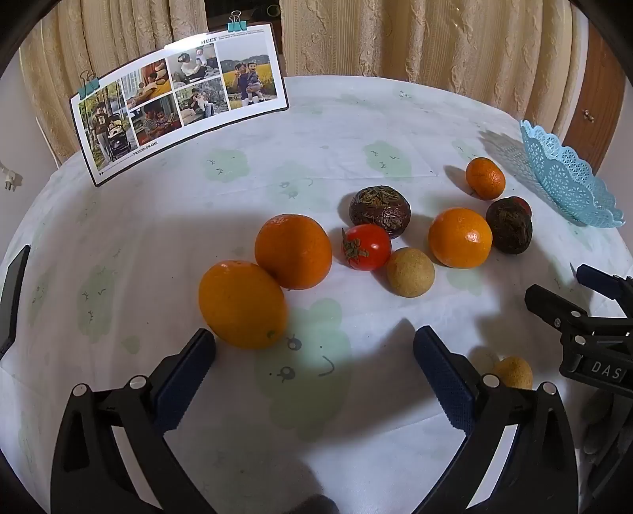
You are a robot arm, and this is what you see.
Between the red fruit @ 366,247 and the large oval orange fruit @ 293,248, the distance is 39 millimetres.
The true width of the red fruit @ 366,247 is 26 millimetres.
